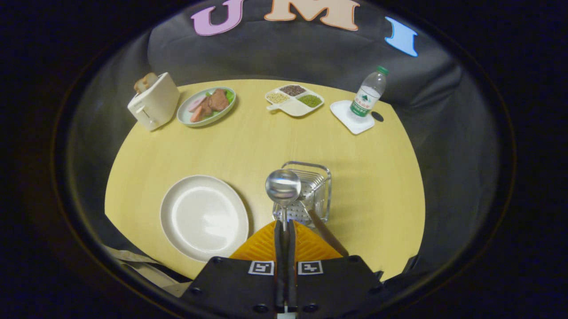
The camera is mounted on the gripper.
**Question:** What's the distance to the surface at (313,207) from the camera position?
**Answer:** about 28.0 centimeters

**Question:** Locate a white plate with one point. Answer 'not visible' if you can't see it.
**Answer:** (204,217)

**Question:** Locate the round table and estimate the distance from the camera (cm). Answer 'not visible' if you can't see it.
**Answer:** (377,195), 30.4 centimeters

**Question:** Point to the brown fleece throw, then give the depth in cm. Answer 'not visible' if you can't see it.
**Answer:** not visible

